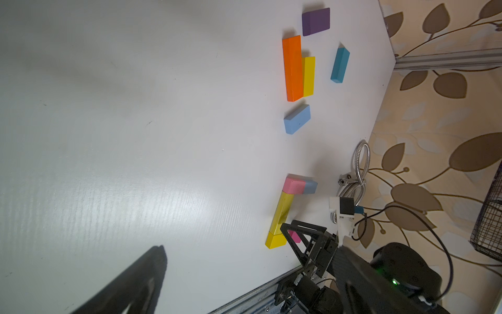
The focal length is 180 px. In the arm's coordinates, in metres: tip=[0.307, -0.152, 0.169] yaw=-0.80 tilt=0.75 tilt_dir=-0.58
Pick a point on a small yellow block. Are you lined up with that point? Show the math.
Small yellow block: at (309, 61)
Where the gripper would land if lowered straight down: (161, 170)
Offset right in the picture ≈ 0.246 m
Offset up in the picture ≈ 0.127 m
Picture right, in the arm's axes = (cos(yaw), sin(yaw)) = (cos(-0.80), sin(-0.80)) = (0.697, -0.717)
Picture up, in the arm's axes = (-sin(yaw), cos(yaw)) = (0.717, 0.697)
Move = offset right × picture right + offset up × picture up = 0.246 × (0.697, -0.717) + 0.127 × (0.717, 0.697) = (0.263, -0.088) m
Goal = tip + move = (0.307, -0.152) + (0.263, -0.088) = (0.570, -0.240) m
Length of the move = √(0.263² + (-0.088)²) = 0.277 m
Lined up (within 0.02 m)? 0.277 ≥ 0.02, so no
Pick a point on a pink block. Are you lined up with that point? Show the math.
Pink block: at (293, 184)
Where the gripper would land if lowered straight down: (161, 170)
Offset right in the picture ≈ 0.239 m
Offset up in the picture ≈ -0.091 m
Picture right, in the arm's axes = (cos(yaw), sin(yaw)) = (cos(-0.80), sin(-0.80)) = (0.697, -0.717)
Picture up, in the arm's axes = (-sin(yaw), cos(yaw)) = (0.717, 0.697)
Move = offset right × picture right + offset up × picture up = 0.239 × (0.697, -0.717) + (-0.091) × (0.717, 0.697) = (0.101, -0.235) m
Goal = tip + move = (0.307, -0.152) + (0.101, -0.235) = (0.408, -0.387) m
Length of the move = √(0.101² + (-0.235)²) = 0.256 m
Lined up (within 0.02 m)? 0.256 ≥ 0.02, so no
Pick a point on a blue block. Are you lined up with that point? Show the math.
Blue block: at (342, 54)
Where the gripper would land if lowered straight down: (161, 170)
Offset right in the picture ≈ 0.365 m
Offset up in the picture ≈ 0.150 m
Picture right, in the arm's axes = (cos(yaw), sin(yaw)) = (cos(-0.80), sin(-0.80)) = (0.697, -0.717)
Picture up, in the arm's axes = (-sin(yaw), cos(yaw)) = (0.717, 0.697)
Move = offset right × picture right + offset up × picture up = 0.365 × (0.697, -0.717) + 0.150 × (0.717, 0.697) = (0.362, -0.157) m
Goal = tip + move = (0.307, -0.152) + (0.362, -0.157) = (0.669, -0.309) m
Length of the move = √(0.362² + (-0.157)²) = 0.395 m
Lined up (within 0.02 m)? 0.395 ≥ 0.02, so no
